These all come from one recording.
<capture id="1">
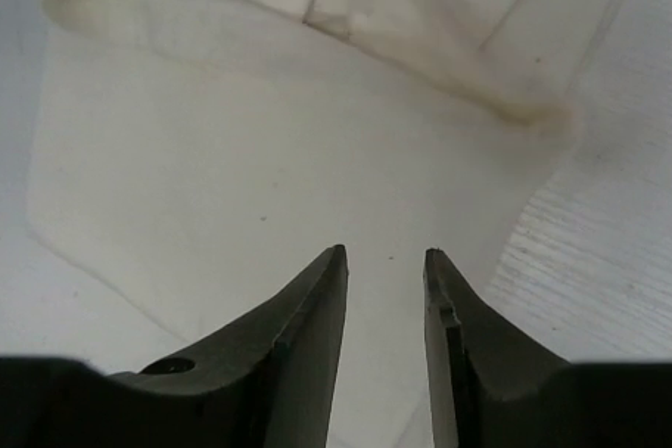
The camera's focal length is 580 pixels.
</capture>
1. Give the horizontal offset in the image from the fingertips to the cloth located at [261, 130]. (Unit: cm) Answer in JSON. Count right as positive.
{"right_cm": -6.5}
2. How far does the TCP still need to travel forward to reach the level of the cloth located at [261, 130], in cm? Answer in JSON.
{"answer_cm": 11.7}
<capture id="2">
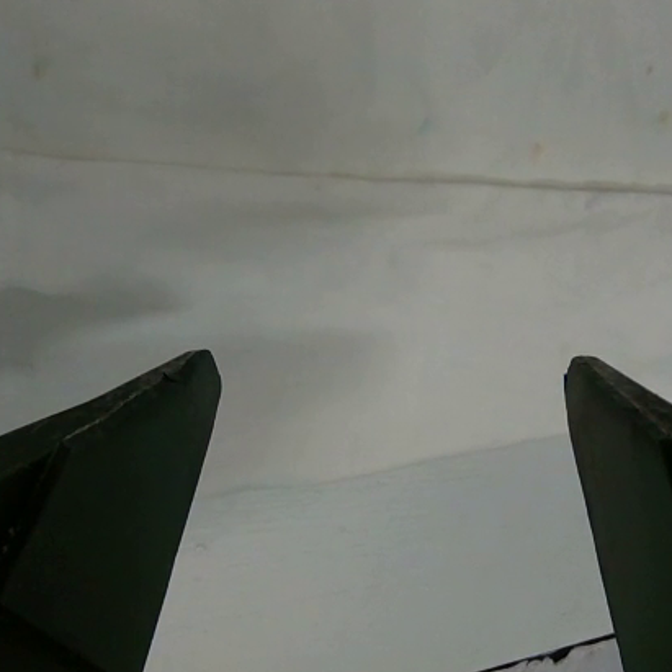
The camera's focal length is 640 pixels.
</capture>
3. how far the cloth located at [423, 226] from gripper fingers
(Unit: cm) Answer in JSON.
{"answer_cm": 6.1}
